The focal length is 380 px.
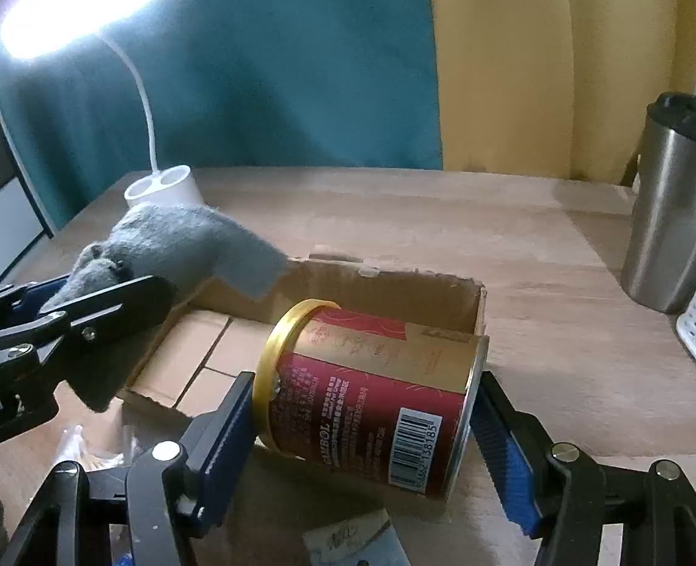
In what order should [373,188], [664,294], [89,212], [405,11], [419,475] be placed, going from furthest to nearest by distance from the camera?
[89,212], [373,188], [405,11], [664,294], [419,475]

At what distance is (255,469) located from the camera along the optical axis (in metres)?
0.208

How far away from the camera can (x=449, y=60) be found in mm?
341

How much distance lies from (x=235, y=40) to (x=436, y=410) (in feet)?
1.578

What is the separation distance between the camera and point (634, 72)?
28.3cm

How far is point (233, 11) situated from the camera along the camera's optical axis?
357 millimetres

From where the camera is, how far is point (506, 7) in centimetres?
26.9

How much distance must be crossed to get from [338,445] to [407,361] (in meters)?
0.029

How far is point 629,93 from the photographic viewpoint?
302mm

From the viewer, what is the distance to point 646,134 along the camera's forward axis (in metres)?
0.186

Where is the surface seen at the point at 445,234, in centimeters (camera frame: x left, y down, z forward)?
(-9.4, -4.7, 35.4)

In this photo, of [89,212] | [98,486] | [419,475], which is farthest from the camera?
[89,212]

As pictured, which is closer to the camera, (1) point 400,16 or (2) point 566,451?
(2) point 566,451

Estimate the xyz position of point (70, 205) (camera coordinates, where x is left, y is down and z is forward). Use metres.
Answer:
(0.528, -0.142, 0.561)

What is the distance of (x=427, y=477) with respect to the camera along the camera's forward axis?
3.36 inches

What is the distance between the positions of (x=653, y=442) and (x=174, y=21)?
26.15 inches

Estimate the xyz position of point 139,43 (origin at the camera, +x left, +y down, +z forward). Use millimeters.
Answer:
(318, -354, 415)

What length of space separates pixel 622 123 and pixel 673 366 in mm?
299

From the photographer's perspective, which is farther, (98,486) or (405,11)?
(405,11)

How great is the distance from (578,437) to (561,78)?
0.339 meters

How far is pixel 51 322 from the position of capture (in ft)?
0.284

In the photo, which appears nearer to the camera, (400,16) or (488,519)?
(488,519)

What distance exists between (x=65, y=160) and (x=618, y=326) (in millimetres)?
842
